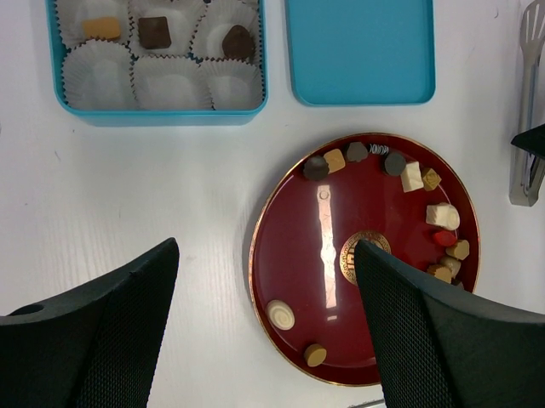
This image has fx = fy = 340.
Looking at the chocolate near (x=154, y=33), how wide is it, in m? The chocolate near (x=154, y=33): about 0.029 m.
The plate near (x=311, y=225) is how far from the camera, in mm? That's 390 mm.
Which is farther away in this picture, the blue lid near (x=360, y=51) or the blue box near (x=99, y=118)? My answer is the blue lid.
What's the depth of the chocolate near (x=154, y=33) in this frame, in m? Roughly 0.324 m.
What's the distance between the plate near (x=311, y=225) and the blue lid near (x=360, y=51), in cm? Best guess: 21.7 cm.
